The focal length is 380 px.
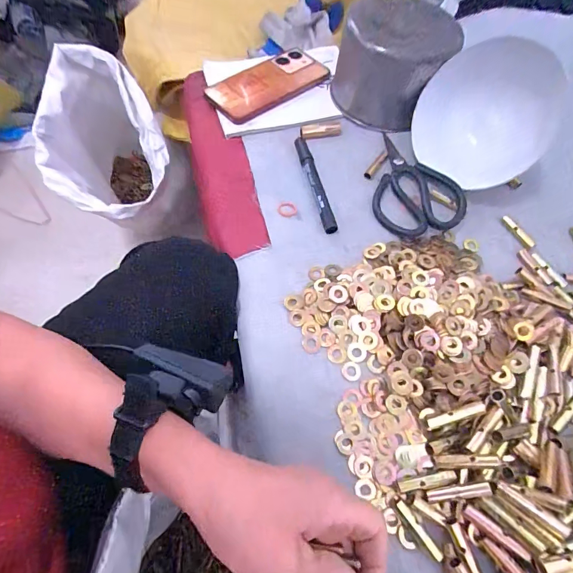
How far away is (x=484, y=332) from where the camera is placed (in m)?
0.32

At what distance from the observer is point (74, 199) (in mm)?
591

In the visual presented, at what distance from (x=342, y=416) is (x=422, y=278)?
0.14 metres

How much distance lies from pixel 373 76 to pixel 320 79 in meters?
0.10

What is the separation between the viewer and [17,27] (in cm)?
88.0

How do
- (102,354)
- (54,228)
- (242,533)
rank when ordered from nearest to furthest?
1. (242,533)
2. (102,354)
3. (54,228)

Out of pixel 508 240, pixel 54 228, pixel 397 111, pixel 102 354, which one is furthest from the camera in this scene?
pixel 54 228

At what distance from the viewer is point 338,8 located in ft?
2.07

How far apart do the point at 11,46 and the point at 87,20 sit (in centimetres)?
24.1

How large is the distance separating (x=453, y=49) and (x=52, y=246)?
90.9 cm

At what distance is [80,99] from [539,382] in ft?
2.61

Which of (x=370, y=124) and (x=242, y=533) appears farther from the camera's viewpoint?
(x=370, y=124)

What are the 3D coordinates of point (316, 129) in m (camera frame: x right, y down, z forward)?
(0.036, -0.189, 0.454)

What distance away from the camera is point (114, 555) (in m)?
0.28

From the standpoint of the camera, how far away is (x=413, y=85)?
1.360 ft

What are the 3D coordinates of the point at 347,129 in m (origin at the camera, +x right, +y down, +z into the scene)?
(0.074, -0.193, 0.464)

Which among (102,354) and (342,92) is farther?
(342,92)

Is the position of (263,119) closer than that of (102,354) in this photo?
No

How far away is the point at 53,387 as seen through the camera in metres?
0.25

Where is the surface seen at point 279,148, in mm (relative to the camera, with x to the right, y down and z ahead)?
(-8, -164, 450)

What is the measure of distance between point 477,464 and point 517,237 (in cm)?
23.9

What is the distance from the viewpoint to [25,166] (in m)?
0.96

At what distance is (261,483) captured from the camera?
0.724 ft
